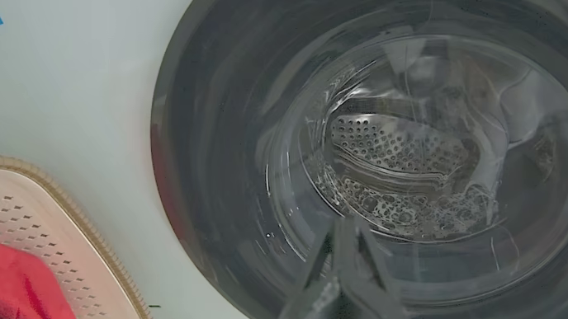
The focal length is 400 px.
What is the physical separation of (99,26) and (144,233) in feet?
0.69

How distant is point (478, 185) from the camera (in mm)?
370

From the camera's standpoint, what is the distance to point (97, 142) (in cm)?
41.1

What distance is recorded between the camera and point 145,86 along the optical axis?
37.1cm

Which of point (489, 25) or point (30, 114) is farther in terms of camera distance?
point (30, 114)

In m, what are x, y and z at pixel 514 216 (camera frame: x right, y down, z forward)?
(0.220, 0.053, 0.357)

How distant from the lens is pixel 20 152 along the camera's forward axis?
0.44 m

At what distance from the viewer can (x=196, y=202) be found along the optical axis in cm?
38.3

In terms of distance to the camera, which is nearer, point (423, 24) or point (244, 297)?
point (423, 24)

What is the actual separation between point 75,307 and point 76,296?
0.049 feet

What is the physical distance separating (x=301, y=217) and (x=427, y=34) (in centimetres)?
21.6

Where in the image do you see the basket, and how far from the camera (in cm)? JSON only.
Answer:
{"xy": [57, 231], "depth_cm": 41.4}

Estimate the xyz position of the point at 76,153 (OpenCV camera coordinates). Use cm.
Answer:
(-20.1, -0.4, 42.4)

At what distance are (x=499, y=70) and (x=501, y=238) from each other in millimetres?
169

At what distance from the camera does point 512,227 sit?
36.1 centimetres

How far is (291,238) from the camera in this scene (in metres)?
0.43

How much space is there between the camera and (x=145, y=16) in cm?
34.6
